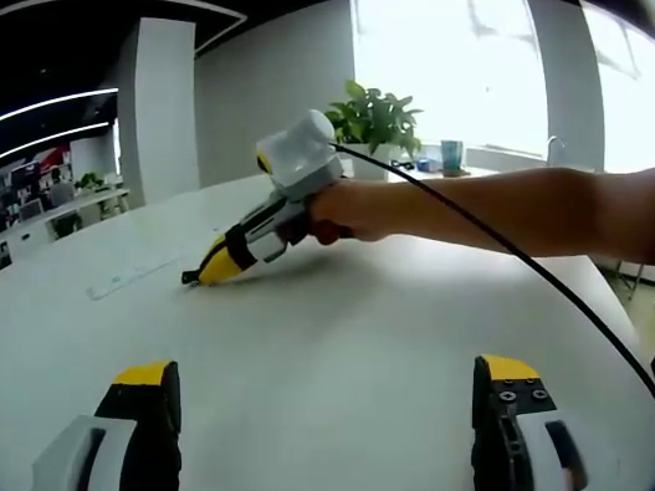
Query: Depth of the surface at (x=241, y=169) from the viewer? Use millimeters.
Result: ~3070 mm
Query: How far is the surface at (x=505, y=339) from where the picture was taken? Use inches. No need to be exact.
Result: ~6 in
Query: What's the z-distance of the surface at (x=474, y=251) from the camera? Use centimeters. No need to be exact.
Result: ~32 cm
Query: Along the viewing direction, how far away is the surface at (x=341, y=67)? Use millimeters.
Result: ~2141 mm
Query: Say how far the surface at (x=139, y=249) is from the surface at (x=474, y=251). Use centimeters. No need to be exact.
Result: ~52 cm
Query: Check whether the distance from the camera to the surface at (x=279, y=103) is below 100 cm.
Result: No
